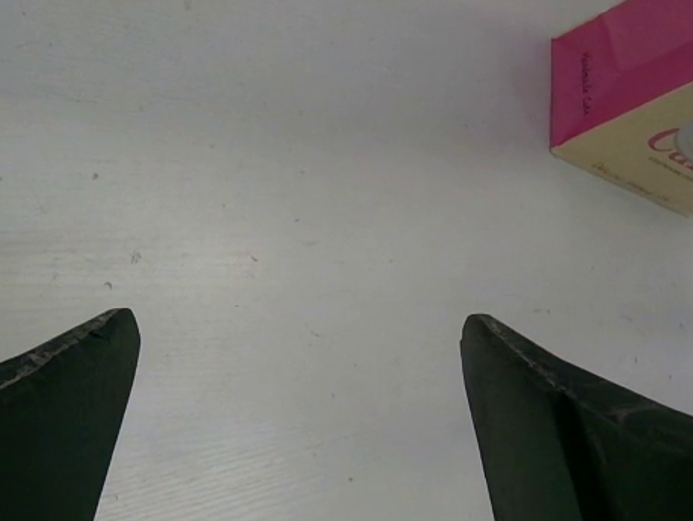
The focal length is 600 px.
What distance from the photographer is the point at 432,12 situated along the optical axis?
0.448 meters

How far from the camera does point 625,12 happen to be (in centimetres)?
46.7

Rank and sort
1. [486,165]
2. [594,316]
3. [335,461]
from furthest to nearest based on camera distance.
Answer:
[594,316] → [486,165] → [335,461]

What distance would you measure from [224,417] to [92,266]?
10.3 cm

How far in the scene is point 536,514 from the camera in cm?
10.0

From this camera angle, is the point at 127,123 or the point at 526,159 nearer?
the point at 127,123

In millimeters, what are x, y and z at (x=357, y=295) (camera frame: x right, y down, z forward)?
(6, 21, 368)

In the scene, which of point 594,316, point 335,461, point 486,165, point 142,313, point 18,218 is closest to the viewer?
point 18,218

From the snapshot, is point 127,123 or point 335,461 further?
point 335,461

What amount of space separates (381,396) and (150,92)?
0.222 meters

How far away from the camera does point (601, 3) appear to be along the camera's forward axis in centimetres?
58.5

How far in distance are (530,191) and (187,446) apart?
326 mm

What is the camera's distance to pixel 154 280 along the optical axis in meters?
0.300

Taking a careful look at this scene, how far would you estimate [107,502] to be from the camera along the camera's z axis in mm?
271

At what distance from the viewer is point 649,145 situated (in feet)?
1.565

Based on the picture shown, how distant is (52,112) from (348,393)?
0.222 metres

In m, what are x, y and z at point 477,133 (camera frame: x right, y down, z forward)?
(0.099, -0.096, 0.454)

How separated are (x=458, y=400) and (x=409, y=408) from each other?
1.63 inches

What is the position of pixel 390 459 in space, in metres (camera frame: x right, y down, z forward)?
(0.026, 0.121, 0.362)

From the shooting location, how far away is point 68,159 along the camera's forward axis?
0.286 meters

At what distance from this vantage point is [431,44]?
44.2cm

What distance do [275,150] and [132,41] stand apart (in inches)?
3.88

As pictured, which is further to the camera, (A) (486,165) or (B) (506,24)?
(B) (506,24)
